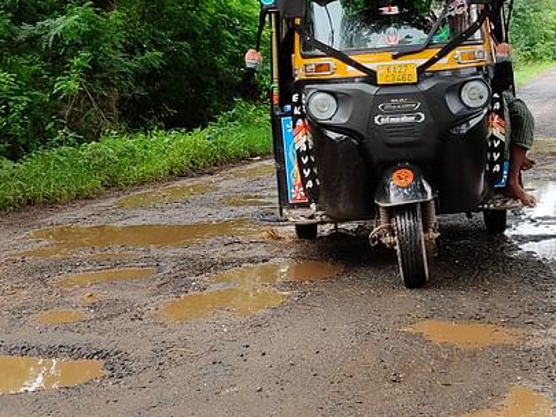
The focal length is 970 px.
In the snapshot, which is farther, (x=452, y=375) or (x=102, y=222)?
(x=102, y=222)

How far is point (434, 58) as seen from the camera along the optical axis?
22.3 feet

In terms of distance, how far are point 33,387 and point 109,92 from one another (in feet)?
42.9

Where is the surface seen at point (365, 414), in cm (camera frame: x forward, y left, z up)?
(450, -41, -95)

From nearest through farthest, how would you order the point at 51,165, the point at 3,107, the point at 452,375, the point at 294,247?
the point at 452,375 < the point at 294,247 < the point at 51,165 < the point at 3,107

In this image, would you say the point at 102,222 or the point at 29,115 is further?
the point at 29,115

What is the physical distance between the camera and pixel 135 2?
19222 millimetres

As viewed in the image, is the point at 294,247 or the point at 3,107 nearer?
the point at 294,247

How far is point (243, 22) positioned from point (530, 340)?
1731 cm

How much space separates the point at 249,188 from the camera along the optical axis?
40.9 ft

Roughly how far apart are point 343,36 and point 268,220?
301 cm

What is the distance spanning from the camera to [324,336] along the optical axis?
5753mm

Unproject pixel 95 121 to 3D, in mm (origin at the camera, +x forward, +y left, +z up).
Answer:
(17669, 3177, 1556)

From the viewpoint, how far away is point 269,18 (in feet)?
29.0

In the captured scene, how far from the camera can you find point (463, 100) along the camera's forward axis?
266 inches

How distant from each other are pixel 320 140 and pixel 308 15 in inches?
39.8

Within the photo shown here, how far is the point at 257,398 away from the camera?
4823 mm

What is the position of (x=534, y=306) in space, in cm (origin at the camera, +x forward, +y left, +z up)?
(610, -165, -63)

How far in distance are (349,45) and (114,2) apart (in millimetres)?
11776

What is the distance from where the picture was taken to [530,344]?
535 cm

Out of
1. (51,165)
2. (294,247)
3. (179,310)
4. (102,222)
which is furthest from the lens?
(51,165)

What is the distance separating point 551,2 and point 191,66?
62022mm

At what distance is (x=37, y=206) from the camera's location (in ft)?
38.9
